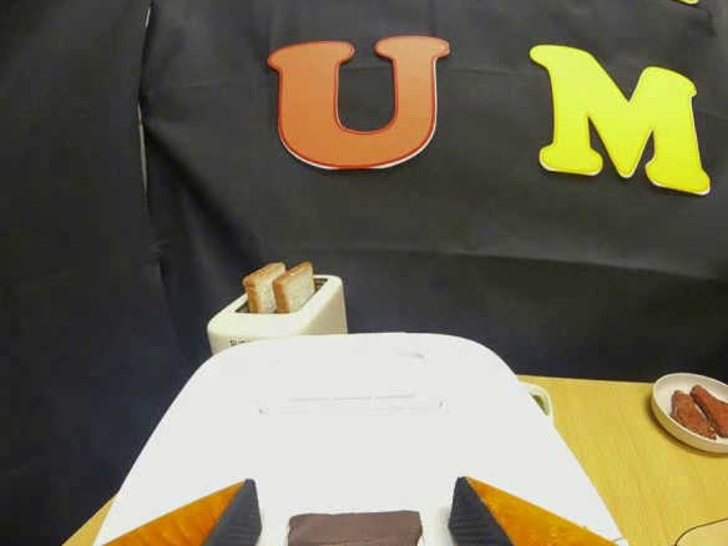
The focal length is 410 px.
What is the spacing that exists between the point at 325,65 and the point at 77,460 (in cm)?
89.9

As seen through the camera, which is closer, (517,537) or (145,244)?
(517,537)

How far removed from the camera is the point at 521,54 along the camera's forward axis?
530 mm

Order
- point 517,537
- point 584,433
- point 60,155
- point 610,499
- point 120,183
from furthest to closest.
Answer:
point 120,183 → point 60,155 → point 584,433 → point 610,499 → point 517,537

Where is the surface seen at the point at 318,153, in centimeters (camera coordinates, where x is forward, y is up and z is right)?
(62.2, 22.2, -7.3)

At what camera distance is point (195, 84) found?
0.61 m

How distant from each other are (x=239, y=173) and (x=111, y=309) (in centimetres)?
34.6

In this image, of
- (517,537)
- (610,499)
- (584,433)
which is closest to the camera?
(517,537)

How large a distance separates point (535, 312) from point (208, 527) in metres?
0.61

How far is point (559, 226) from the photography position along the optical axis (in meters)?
0.57

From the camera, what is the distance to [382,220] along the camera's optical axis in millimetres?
623

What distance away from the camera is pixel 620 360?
59.2cm

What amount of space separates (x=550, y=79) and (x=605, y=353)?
0.54 metres

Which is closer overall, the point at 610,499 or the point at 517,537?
the point at 517,537

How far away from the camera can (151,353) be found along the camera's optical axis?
2.171ft

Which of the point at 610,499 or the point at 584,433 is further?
the point at 584,433

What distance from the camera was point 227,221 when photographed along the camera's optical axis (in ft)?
2.17

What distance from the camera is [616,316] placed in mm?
577

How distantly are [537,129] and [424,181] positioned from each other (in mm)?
211

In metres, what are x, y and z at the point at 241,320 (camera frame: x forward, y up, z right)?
(0.401, -0.054, -0.129)

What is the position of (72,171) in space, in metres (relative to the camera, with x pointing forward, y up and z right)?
(0.510, 0.215, -0.473)

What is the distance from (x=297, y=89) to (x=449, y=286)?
458 mm

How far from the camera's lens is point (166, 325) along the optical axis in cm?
69.1
